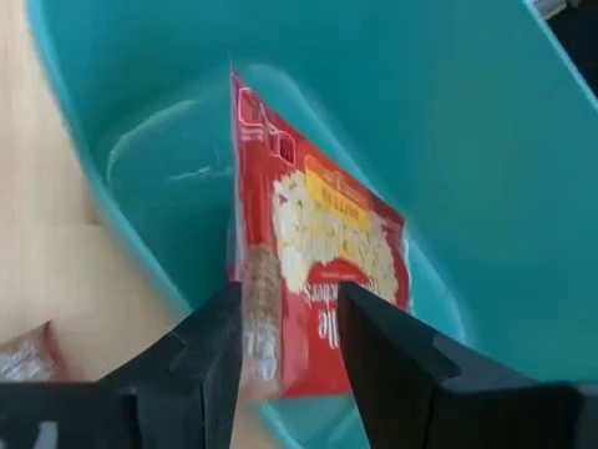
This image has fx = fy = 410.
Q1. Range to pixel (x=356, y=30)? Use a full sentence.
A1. Seen from the camera, pixel (x=356, y=30) lies at a depth of 22.0 centimetres.

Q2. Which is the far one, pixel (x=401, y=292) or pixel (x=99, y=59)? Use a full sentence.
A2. In this photo, of pixel (x=401, y=292) and pixel (x=99, y=59), the more distant one is pixel (x=401, y=292).

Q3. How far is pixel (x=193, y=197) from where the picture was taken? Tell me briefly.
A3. Pixel (x=193, y=197) appears at a camera distance of 20.5 centimetres.

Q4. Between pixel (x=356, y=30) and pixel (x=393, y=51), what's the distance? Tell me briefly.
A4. The estimated distance from pixel (x=393, y=51) to pixel (x=356, y=30) is 2.3 centimetres.

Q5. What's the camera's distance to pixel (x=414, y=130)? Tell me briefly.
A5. Judging by eye, pixel (x=414, y=130) is 23.4 centimetres from the camera.

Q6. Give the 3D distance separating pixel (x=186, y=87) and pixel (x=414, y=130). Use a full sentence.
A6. Taking depth into account, pixel (x=186, y=87) and pixel (x=414, y=130) are 12.8 centimetres apart.

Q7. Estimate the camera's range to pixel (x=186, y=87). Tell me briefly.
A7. Pixel (x=186, y=87) lies at roughly 21.1 centimetres from the camera.

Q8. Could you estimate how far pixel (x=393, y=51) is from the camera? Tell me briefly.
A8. Judging by eye, pixel (x=393, y=51) is 21.7 centimetres from the camera.

